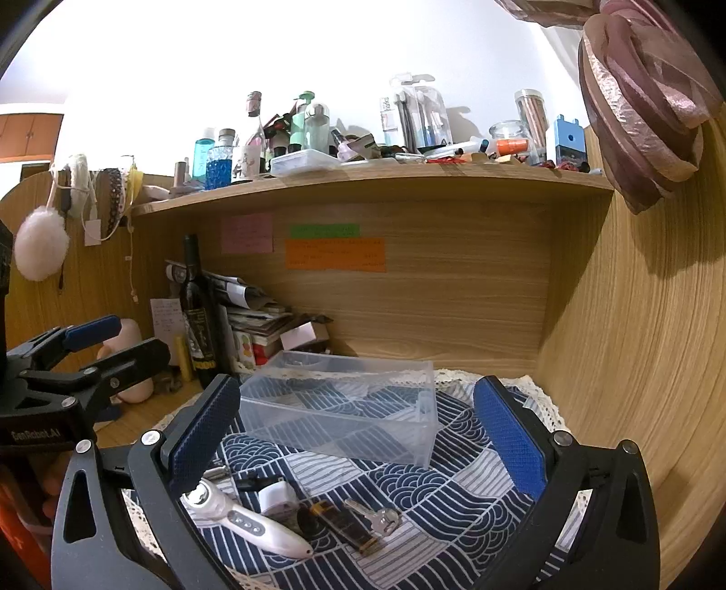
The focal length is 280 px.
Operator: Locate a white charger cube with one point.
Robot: (277, 497)
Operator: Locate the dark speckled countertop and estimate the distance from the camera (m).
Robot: No dark speckled countertop in view, so I can't say.
